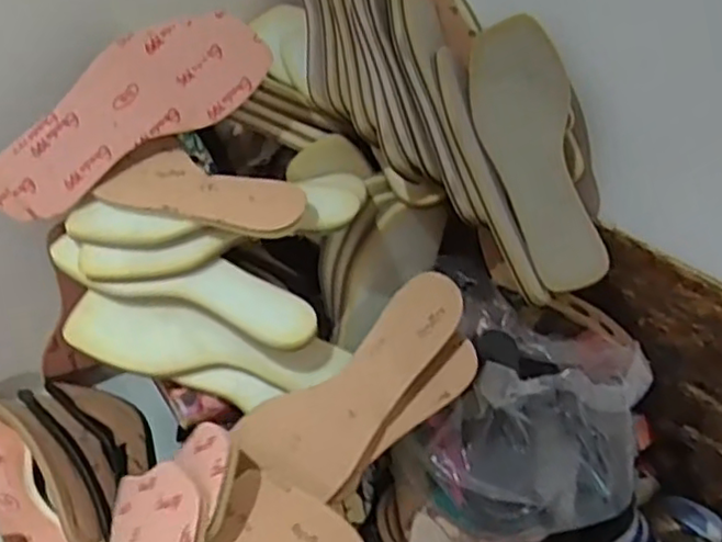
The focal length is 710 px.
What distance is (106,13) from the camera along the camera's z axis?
2.477 feet

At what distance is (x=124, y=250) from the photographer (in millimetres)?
579

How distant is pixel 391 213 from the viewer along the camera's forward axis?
0.615 m

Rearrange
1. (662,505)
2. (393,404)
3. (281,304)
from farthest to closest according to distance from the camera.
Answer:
(662,505), (281,304), (393,404)

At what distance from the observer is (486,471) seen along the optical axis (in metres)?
0.558

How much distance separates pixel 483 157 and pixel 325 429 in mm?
261

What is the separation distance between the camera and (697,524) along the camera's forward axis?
66.3 centimetres

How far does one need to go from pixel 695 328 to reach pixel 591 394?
153 millimetres

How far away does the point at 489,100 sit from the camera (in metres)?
0.598

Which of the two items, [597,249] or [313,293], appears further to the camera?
[313,293]

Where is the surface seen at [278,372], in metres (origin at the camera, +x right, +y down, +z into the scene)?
(-0.067, 0.083, 0.575)

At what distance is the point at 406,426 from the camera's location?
0.524 m

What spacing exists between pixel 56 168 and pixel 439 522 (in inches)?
17.11

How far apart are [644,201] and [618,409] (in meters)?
0.240

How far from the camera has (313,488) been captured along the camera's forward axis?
0.513 meters

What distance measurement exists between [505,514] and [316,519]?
0.168m

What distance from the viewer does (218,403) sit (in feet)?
1.905

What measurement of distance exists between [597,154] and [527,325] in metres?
0.204

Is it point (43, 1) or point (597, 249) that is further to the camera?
point (43, 1)

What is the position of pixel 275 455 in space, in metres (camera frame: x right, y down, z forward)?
(-0.063, 0.137, 0.525)

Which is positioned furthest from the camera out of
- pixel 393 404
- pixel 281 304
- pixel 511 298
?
pixel 511 298

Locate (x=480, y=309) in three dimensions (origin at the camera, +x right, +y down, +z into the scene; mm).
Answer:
(108, 35, 643)

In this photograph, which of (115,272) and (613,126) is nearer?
(115,272)
